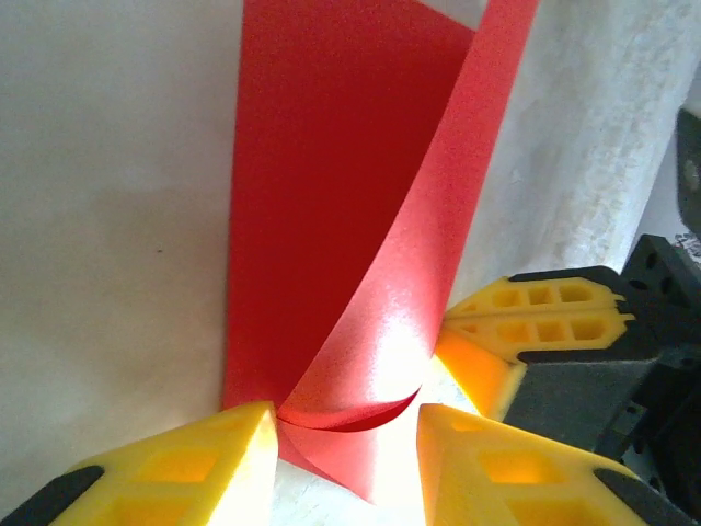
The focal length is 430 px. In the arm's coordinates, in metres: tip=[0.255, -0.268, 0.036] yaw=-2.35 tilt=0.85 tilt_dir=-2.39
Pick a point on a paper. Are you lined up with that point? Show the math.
Paper: at (329, 198)
Going straight down, the gripper lands at: (297, 389)
Gap right in the image ≈ 0.016 m
Gap up in the image ≈ 0.042 m
Image right, in the arm's axes = (cos(yaw), sin(yaw)) = (cos(-2.35), sin(-2.35)) = (-0.703, -0.711)
Image up, in the arm's axes = (-sin(yaw), cos(yaw)) = (0.711, -0.703)
Move = gap right * image right + gap up * image up = 0.016 * (-0.703, -0.711) + 0.042 * (0.711, -0.703) = (0.019, -0.041) m
Goal = tip + move = (0.255, -0.268) + (0.019, -0.041) = (0.274, -0.309) m
Length of the move = sqrt(0.019^2 + (-0.041)^2) = 0.045 m
Lined up (within 0.02 m)? 0.045 >= 0.02, so no
